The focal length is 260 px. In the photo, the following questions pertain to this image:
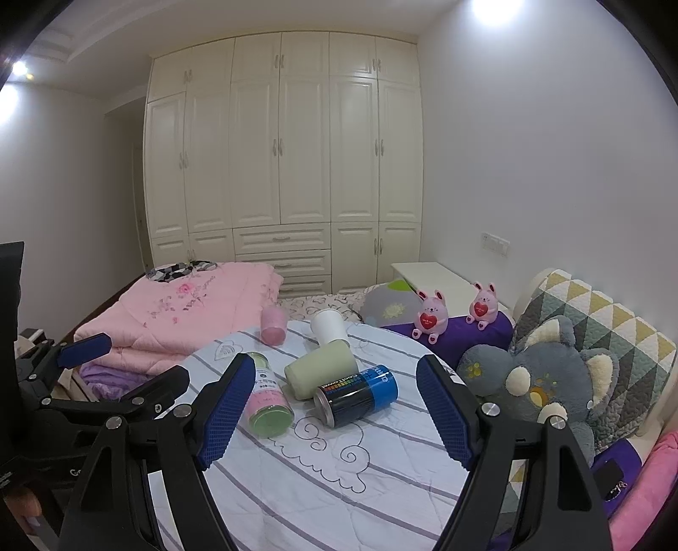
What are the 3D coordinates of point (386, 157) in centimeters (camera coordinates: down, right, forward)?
(-108.3, 43.6, 189.4)

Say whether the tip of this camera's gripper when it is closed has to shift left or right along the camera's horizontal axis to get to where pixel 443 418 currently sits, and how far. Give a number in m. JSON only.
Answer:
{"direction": "right", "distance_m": 0.042}

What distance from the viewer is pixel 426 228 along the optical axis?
2058 mm

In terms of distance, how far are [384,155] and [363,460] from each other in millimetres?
2108

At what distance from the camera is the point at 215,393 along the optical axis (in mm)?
87

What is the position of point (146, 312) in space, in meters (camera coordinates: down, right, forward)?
(0.098, -0.847, 0.969)

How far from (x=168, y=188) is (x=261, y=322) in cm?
192.0

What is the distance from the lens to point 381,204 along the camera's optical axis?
2042 millimetres

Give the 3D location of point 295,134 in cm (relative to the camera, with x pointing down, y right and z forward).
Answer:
(-120.2, -29.0, 173.8)

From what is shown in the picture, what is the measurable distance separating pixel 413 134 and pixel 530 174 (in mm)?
1253

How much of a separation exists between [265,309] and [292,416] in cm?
28.2

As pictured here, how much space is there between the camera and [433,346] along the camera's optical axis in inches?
30.55

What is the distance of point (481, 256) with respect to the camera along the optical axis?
137.5 centimetres

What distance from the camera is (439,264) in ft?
6.206

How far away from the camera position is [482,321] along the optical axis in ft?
2.719

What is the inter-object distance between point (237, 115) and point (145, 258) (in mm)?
2604

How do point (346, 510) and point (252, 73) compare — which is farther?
point (252, 73)

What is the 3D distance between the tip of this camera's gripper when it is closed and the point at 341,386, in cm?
23.5

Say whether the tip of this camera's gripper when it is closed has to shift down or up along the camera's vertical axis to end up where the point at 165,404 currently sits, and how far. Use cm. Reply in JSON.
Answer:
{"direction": "down", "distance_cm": 2.4}

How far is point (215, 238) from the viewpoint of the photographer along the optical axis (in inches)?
76.34

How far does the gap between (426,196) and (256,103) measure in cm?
158.2

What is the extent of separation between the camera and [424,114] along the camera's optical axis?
5.675ft

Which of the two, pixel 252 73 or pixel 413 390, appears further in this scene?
pixel 252 73

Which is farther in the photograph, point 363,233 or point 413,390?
point 363,233

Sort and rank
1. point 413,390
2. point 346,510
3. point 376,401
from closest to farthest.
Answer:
point 346,510 → point 376,401 → point 413,390

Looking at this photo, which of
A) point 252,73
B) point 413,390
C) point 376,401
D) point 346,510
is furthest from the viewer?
point 252,73

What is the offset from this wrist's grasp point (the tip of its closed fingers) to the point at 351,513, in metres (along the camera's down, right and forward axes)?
(0.213, 0.020, 0.084)
